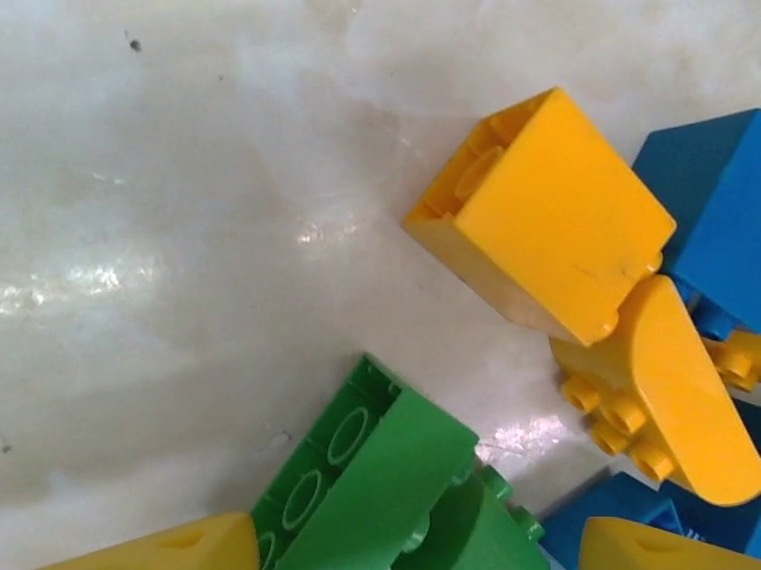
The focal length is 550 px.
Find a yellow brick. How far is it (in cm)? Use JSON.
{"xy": [544, 221], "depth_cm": 10.1}
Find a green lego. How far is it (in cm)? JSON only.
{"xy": [347, 506], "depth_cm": 9.9}
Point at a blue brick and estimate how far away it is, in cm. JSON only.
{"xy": [747, 197], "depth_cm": 11.5}
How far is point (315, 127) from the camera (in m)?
0.12
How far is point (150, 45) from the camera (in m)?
0.10
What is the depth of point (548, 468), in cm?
15.0
